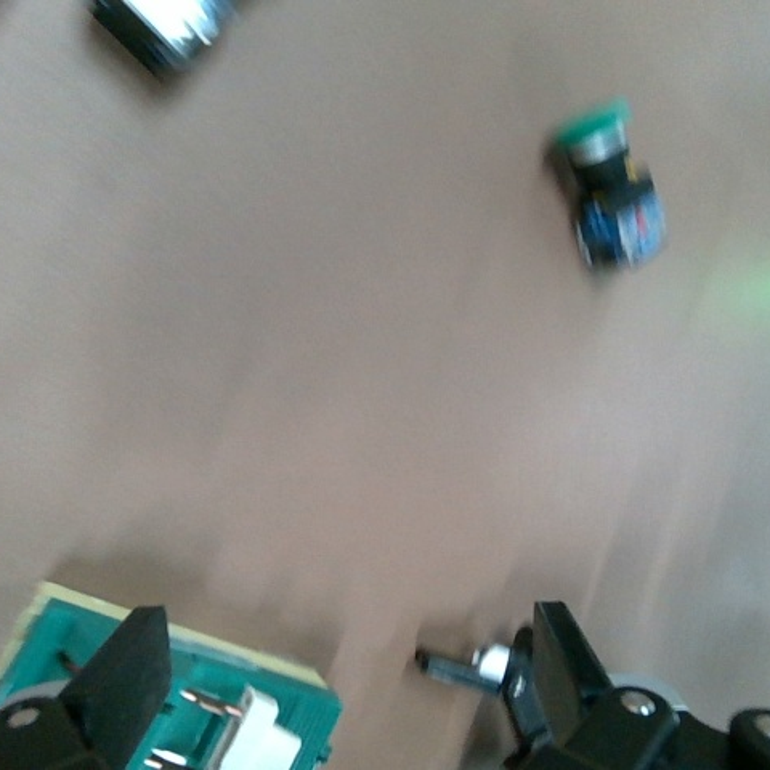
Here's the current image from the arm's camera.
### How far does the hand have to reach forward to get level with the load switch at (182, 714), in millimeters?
36

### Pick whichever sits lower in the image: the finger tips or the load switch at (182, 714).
the load switch at (182, 714)

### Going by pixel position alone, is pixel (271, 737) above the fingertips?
no

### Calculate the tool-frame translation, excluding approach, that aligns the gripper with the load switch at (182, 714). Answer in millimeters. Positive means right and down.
-59, 54

